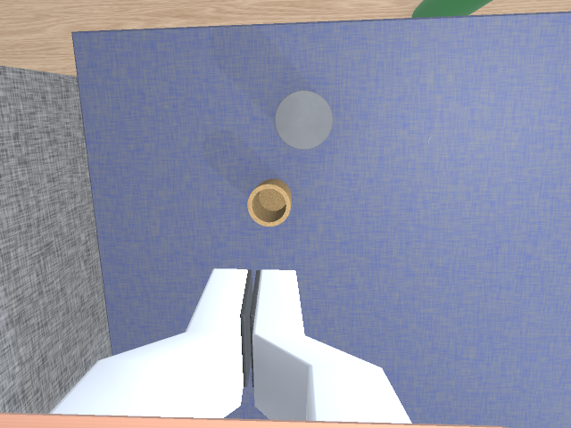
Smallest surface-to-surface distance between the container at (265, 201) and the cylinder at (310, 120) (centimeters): 3.9
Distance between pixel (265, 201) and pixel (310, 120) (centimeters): 10.9
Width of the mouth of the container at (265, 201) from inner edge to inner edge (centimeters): 3.2
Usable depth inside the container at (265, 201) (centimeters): 4.2
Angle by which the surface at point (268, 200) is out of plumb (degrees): 90
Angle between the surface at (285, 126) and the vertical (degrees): 90
